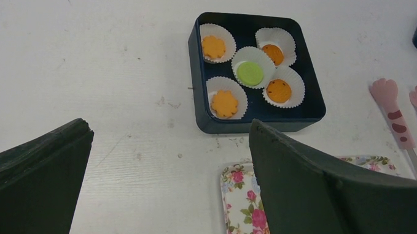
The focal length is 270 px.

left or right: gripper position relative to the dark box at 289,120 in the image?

left

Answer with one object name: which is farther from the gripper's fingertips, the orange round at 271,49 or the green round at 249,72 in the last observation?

orange round

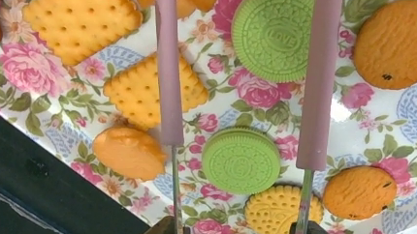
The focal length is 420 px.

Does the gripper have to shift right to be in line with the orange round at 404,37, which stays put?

yes

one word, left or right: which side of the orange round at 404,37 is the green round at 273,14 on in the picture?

left

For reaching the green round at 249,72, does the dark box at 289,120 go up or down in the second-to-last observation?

up

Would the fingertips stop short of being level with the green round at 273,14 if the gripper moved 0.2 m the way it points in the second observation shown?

no

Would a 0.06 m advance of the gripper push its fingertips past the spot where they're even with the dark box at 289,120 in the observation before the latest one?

no

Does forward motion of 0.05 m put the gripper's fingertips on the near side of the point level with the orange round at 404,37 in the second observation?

yes

